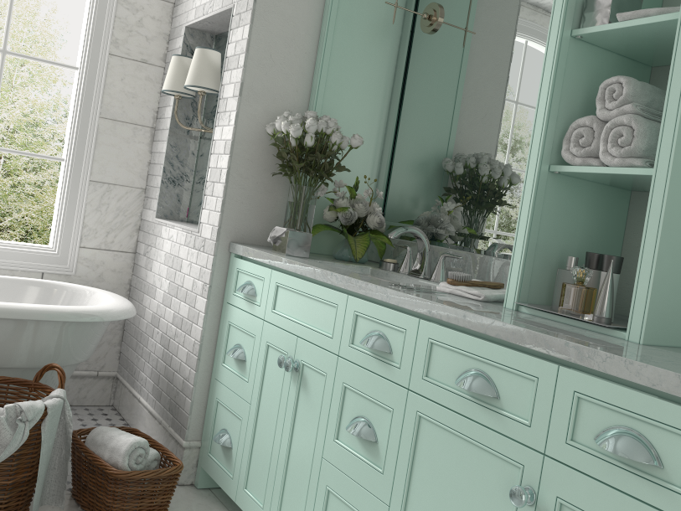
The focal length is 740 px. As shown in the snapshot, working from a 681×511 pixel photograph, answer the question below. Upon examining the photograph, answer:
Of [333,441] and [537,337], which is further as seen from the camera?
[333,441]

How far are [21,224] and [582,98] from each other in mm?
7959

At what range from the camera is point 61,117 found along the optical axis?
8.88 m

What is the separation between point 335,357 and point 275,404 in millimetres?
476

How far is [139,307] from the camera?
4237mm

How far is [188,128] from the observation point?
3.96 m

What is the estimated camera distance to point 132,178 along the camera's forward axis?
435cm

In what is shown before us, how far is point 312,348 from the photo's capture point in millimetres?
2694

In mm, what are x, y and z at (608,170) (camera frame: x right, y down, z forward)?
(747, -237, 2063)

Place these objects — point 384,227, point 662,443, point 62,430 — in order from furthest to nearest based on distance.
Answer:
point 384,227, point 62,430, point 662,443

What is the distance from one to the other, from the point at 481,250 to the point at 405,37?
1254 millimetres

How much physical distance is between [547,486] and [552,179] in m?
0.95

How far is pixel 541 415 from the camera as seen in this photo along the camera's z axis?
1.76 m

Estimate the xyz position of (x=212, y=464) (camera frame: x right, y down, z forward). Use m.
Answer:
(-0.57, 0.92, 3.32)

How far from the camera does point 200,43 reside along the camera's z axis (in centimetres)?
417

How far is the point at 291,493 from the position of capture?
2.72 meters

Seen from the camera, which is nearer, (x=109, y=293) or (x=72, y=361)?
(x=72, y=361)

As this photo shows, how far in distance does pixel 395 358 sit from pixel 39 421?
137 centimetres

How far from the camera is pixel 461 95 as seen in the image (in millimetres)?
3249

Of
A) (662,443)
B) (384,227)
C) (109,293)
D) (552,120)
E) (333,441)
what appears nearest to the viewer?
(662,443)

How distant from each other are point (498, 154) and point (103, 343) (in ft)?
8.64

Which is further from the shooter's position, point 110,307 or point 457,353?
point 110,307

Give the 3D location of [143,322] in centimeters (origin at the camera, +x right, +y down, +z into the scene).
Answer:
(-109, 37, 414)
